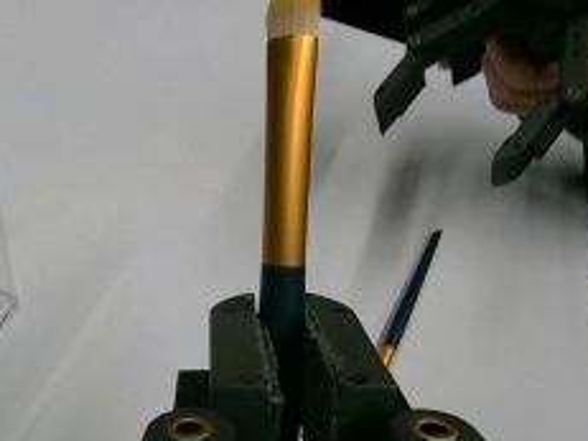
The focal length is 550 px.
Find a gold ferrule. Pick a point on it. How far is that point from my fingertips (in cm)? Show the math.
Where the fingertips would meet: pixel (276, 342), depth ≈ 11.4 cm
Gold ferrule: pixel (291, 49), depth ≈ 8.7 cm
Forward = object depth − fingertip depth = 8.7 − 11.4 = -2.7 cm
Right of the fingertips ≈ 0.0 cm
Down from the fingertips ≈ -4.8 cm
Total distance = √(forward² + right² + down²) = √((-2.7)² + 0.0² + (-4.8)²) = 5.5 cm
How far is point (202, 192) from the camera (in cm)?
32.8
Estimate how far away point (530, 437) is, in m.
0.268
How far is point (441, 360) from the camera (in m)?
0.285
